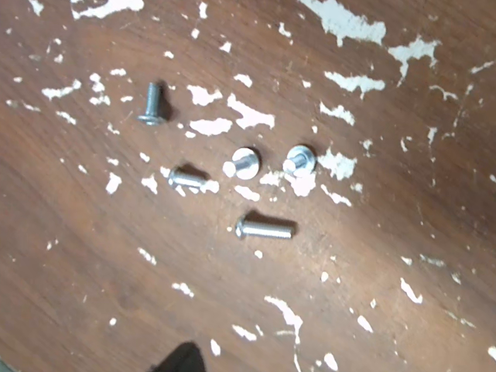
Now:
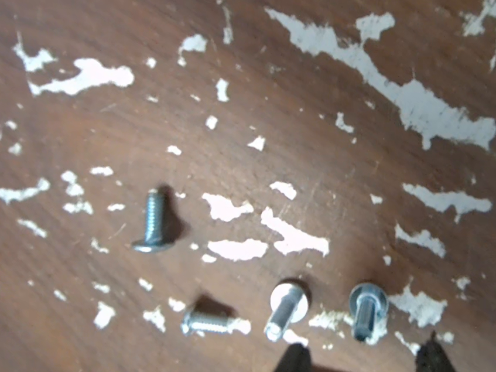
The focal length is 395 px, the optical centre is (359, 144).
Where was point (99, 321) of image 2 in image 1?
[110, 188]
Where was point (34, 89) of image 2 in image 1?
[75, 15]
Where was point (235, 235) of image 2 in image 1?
[209, 116]
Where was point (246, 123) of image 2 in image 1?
[218, 33]
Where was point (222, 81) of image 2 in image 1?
[203, 3]
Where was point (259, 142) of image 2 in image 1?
[227, 46]
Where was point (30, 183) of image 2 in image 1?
[67, 84]
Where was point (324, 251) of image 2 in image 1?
[271, 125]
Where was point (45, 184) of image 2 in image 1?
[78, 84]
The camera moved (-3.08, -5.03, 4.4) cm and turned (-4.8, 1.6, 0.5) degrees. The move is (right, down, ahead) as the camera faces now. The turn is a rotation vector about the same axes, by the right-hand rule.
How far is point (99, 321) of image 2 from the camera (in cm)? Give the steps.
In image 1: (110, 188)
Lens distortion: small, but non-square pixels can throw off triangulation
Estimated depth: about 13.1 cm
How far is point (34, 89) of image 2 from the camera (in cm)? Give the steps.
In image 1: (75, 15)
Lens distortion: small, but non-square pixels can throw off triangulation
Estimated depth: about 12.0 cm
